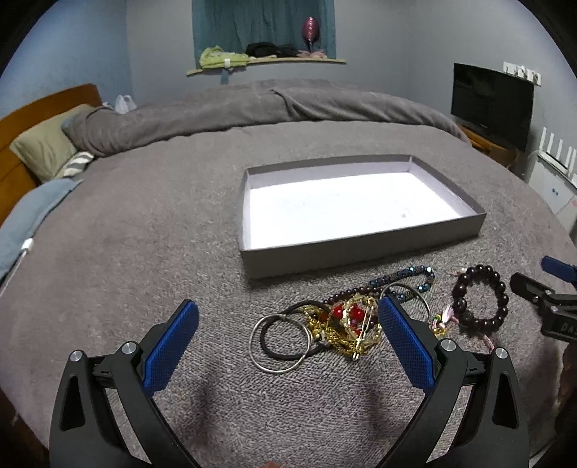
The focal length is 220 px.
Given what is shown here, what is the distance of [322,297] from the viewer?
0.179 m

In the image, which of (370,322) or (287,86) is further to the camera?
(287,86)

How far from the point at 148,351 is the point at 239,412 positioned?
0.090 meters

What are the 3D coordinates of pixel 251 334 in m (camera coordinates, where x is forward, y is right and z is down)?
(0.155, -0.028, 0.073)

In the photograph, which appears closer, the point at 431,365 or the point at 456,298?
the point at 431,365

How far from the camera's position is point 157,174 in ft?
1.471

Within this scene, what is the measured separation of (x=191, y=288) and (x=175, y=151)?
0.542 metres

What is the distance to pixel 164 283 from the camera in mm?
202

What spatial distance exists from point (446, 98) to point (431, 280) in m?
2.073

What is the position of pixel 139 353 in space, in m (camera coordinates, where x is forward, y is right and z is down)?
(0.060, -0.056, 0.043)

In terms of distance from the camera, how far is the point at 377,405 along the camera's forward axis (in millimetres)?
109

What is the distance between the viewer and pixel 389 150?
1.509 ft

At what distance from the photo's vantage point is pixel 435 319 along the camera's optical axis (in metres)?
0.144

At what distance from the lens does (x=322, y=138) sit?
1.746 feet

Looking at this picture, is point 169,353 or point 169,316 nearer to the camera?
point 169,353

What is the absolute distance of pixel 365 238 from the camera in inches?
7.12

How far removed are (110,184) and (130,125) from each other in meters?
0.487
